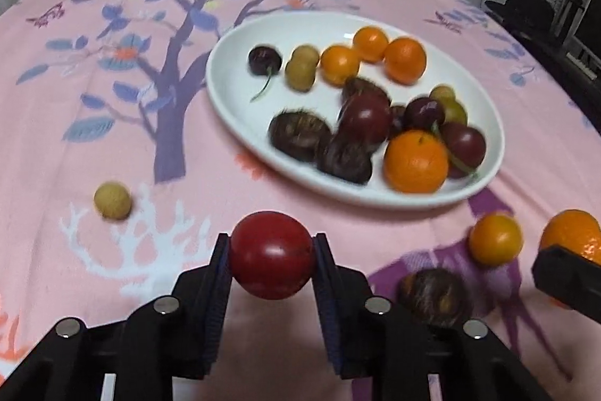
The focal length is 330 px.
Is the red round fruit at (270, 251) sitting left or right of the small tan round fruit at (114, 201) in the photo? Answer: Right
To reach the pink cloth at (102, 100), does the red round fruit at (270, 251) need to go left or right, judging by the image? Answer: Left
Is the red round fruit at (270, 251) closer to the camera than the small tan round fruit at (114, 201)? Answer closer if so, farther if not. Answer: Closer
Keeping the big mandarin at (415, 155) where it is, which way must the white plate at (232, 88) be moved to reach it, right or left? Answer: Right
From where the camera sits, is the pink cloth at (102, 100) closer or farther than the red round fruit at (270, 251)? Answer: Farther
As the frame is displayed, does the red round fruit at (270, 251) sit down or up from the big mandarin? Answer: Down
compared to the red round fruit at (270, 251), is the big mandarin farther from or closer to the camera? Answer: Farther
